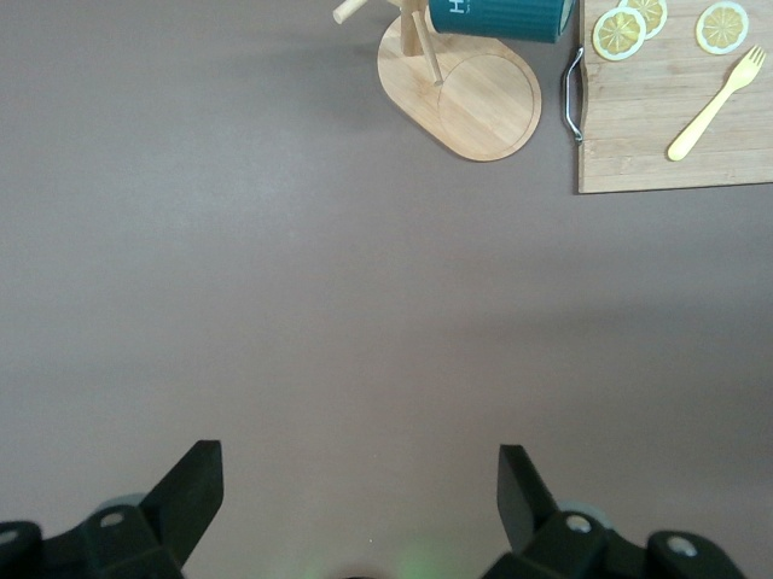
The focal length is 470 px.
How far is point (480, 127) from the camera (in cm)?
58.5
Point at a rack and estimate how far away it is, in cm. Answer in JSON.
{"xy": [482, 107], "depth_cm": 58.1}
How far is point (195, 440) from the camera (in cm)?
67.1
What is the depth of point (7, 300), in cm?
63.8
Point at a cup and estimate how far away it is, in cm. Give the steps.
Pixel: (501, 18)
Edges: (431, 21), (568, 21)
Span in pixels = 568 - 431 = 137 px
True span ≈ 10.1 cm
Distance from the camera = focal length × true span / span in pixels = 470 × 10.1 / 137 = 34.6 cm
